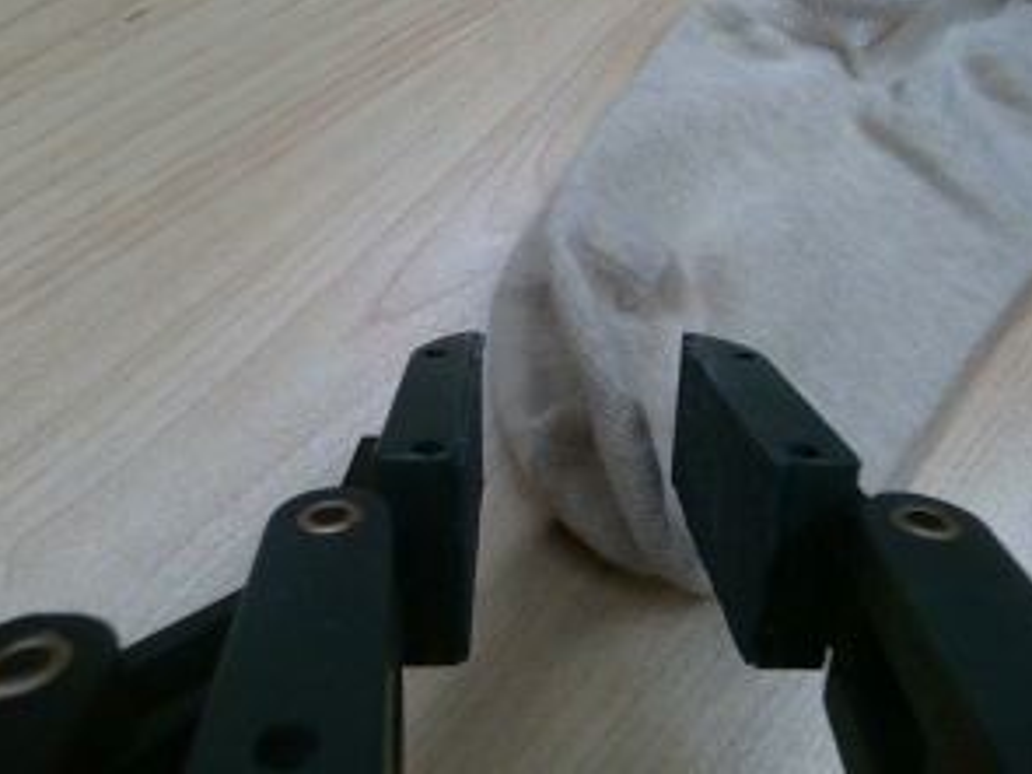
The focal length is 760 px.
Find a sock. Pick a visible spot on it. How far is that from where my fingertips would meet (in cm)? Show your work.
Where the fingertips would meet: pixel (572, 404), depth ≈ 11.4 cm
Sock: pixel (809, 208), depth ≈ 14.1 cm
Forward = object depth − fingertip depth = 14.1 − 11.4 = 2.7 cm
Right of the fingertips ≈ 4.7 cm
Down from the fingertips ≈ -3.5 cm
Straight-line distance = √(forward² + right² + down²) = √(2.7² + 4.7² + (-3.5)²) = 6.5 cm
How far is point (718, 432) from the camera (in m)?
0.083
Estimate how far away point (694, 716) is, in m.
0.116
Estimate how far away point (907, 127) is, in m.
0.155
